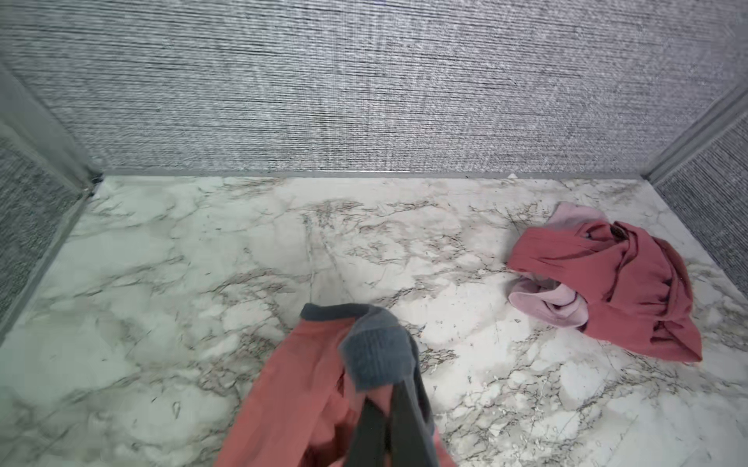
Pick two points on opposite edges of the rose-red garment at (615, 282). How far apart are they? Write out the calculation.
True span: about 17.4 cm
Endpoints: (595, 338), (635, 227)
Span in the image = sqrt((635 - 595)^2 + (338 - 227)^2) = 118 px
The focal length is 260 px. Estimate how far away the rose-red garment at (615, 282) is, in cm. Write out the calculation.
Depth = focal length * true span / span in the image = 260 * 17.4 / 118 = 38.3 cm
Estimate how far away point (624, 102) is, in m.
0.497
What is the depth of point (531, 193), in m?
0.541
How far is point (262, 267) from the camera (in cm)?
38.9
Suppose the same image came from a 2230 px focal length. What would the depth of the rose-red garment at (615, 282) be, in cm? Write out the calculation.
Depth = focal length * true span / span in the image = 2230 * 17.4 / 118 = 328.8 cm
